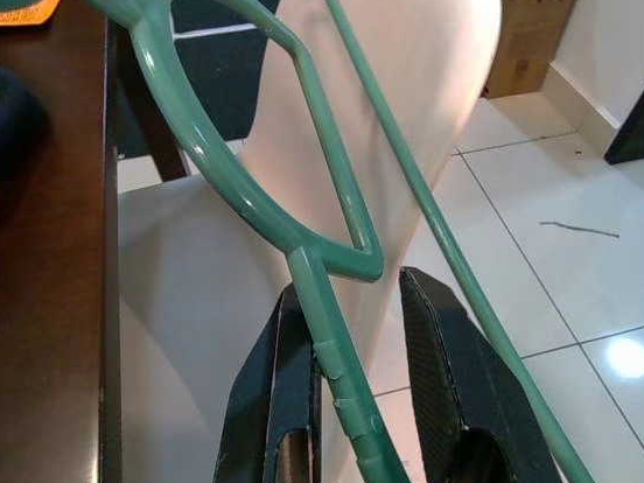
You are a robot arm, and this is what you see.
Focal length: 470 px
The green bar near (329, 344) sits 8.2 centimetres from the camera.
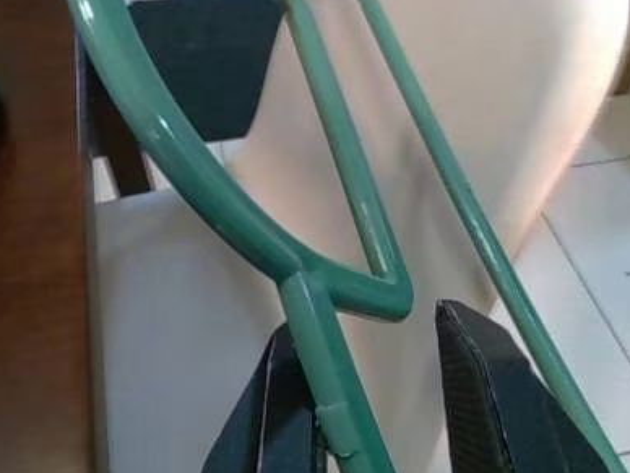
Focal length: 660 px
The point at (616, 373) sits 101.6 centimetres from the camera.
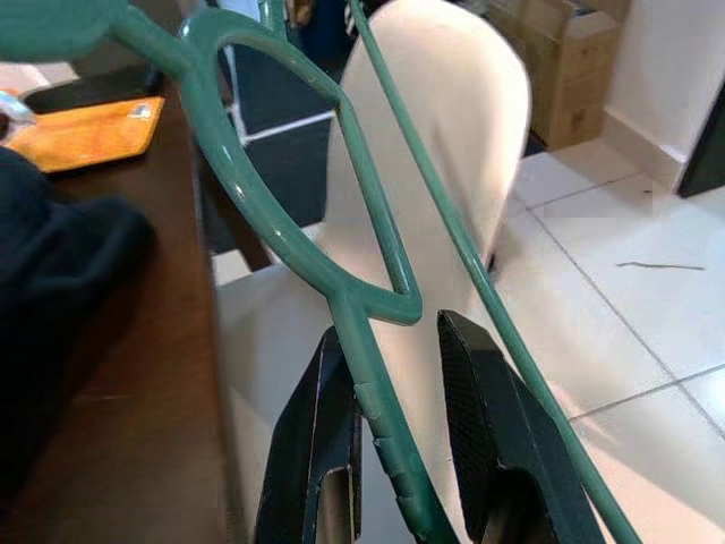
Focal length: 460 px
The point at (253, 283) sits 70.1 centimetres from the camera.
